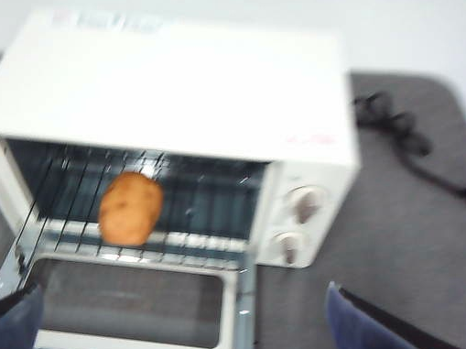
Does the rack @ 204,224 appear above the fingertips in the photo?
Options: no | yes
yes

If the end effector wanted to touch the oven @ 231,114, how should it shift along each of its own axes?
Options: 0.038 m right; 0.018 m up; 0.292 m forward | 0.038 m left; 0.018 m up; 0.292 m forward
0.038 m right; 0.018 m up; 0.292 m forward

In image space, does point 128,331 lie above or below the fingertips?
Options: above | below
below

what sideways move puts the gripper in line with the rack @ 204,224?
0.017 m right

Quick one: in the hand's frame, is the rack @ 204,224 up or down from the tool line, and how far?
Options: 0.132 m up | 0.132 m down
0.132 m down

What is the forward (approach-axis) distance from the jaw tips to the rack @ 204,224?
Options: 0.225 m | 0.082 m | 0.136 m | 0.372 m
0.372 m

